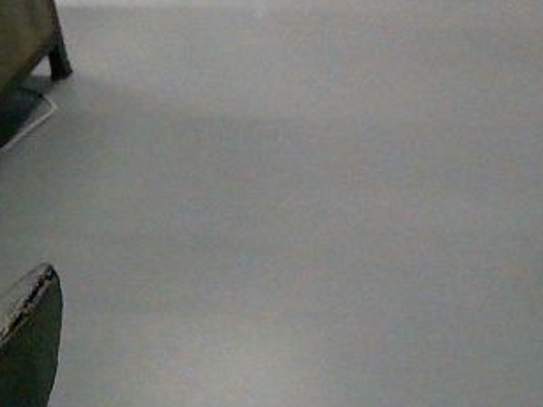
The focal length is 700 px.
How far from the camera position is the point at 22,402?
0.089 metres

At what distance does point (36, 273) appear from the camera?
9.6 cm

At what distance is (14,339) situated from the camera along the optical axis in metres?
0.086

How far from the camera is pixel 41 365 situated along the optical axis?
0.094 m
